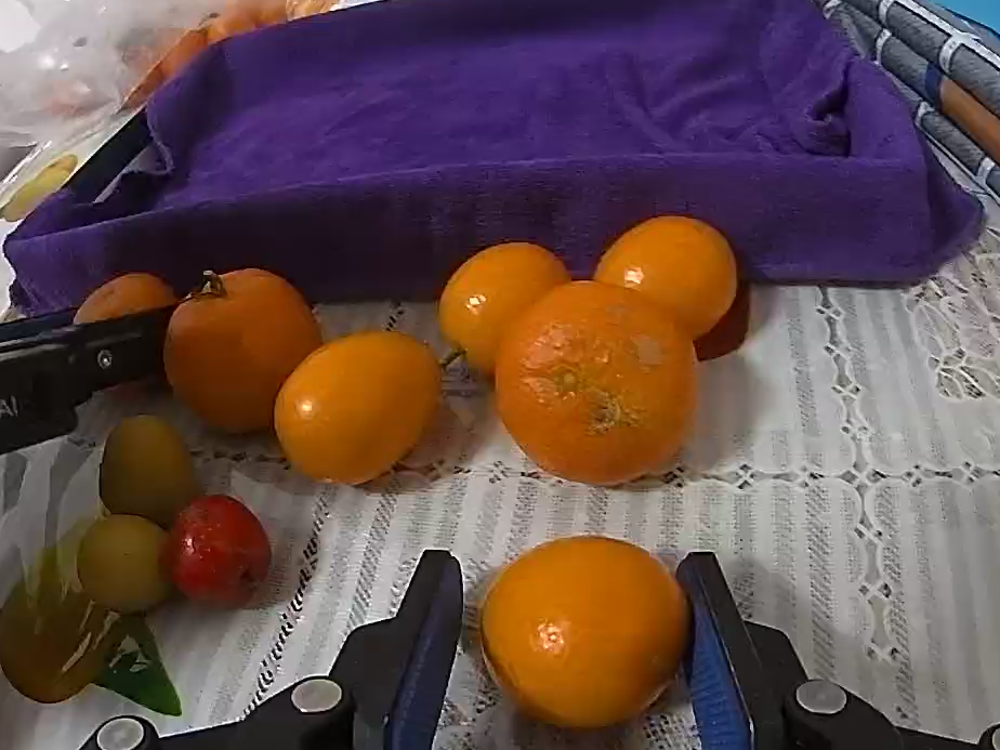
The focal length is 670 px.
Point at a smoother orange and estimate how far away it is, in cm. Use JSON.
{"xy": [587, 623], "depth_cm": 9.3}
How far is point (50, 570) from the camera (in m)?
0.137
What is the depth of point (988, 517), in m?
0.124
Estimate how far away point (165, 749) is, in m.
0.063
